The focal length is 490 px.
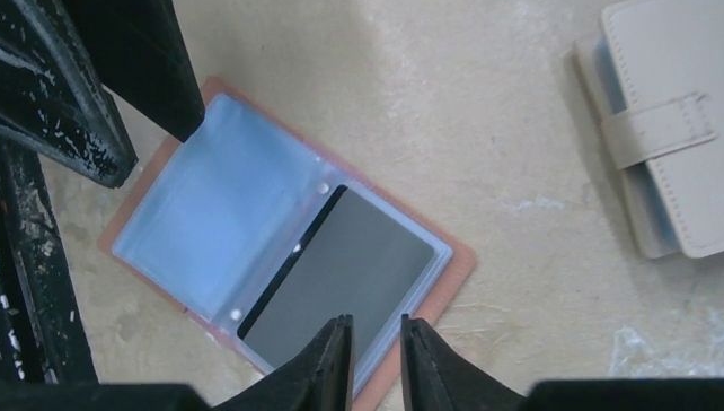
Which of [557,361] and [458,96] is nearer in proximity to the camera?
[557,361]

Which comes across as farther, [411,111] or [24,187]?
[24,187]

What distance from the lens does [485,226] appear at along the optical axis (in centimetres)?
22.4

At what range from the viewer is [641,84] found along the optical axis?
0.187m

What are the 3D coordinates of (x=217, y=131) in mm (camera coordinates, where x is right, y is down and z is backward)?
(-69, -35, -238)

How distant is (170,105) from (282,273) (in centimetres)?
8.6

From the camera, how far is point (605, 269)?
0.213 m

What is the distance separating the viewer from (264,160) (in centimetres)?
23.3

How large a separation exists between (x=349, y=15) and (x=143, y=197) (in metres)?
0.136

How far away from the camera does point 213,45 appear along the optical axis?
0.257m

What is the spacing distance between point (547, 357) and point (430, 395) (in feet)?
0.486

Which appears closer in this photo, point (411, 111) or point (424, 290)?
point (424, 290)

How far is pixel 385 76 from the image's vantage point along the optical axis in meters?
0.240

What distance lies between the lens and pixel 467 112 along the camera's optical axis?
0.231 metres

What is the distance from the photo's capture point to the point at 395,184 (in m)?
0.234

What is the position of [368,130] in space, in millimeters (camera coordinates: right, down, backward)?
(3, -36, -239)

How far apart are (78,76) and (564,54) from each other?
0.649 ft

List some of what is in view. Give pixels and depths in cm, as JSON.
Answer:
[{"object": "beige wallet", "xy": [705, 174], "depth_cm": 18.0}, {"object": "black card", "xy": [349, 269], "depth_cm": 21.9}]
